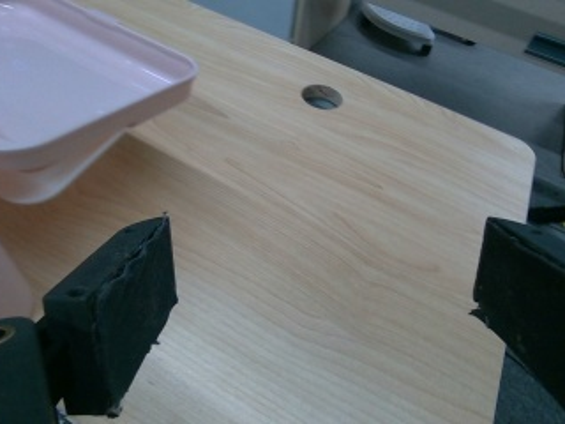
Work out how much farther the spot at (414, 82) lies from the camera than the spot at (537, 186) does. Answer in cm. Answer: 34.0 cm
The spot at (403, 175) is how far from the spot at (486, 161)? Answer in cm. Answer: 11.2 cm
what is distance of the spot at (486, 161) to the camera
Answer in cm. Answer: 42.7 cm
